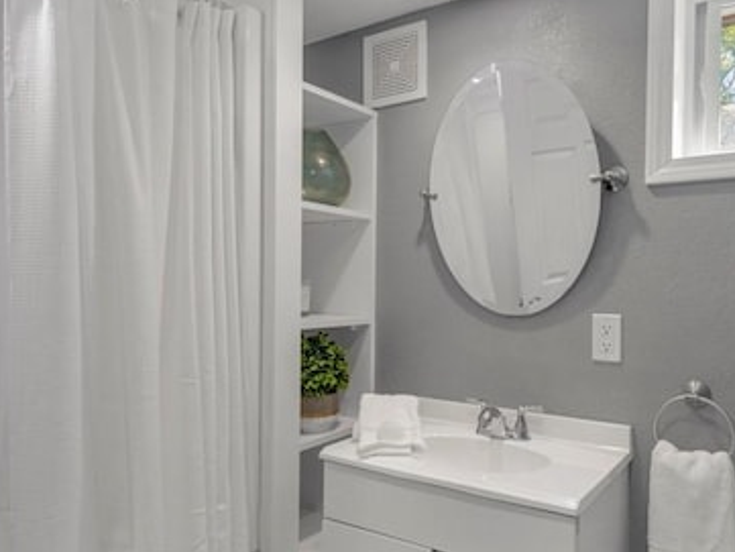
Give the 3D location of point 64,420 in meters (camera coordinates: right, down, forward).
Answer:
(-0.57, 0.28, 1.15)

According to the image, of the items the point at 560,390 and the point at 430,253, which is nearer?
the point at 560,390

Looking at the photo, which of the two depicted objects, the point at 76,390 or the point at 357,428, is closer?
the point at 76,390

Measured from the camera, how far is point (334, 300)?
207 centimetres

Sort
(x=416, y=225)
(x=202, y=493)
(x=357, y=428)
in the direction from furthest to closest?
(x=416, y=225)
(x=357, y=428)
(x=202, y=493)

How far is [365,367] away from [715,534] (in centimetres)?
112

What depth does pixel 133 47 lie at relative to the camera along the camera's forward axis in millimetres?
1335

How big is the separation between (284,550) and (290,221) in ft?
3.02

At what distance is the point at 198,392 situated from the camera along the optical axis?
4.48 feet

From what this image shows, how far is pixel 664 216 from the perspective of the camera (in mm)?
1449

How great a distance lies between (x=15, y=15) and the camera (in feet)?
3.82

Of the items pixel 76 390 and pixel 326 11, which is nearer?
pixel 76 390

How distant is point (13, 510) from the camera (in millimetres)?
1125

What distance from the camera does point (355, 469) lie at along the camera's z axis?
1.44m

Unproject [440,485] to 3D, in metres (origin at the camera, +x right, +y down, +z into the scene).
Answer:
(0.17, 0.47, 1.29)

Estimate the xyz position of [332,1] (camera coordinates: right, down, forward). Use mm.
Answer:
(-100, -863, 1854)

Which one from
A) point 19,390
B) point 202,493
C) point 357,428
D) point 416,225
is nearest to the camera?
point 19,390

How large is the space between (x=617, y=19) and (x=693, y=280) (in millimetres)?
729

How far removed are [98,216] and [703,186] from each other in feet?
4.64

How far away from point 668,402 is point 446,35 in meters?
1.27

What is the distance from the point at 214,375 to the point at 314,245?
2.72 ft

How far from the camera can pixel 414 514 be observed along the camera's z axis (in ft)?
4.38

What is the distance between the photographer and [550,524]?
1.14 m
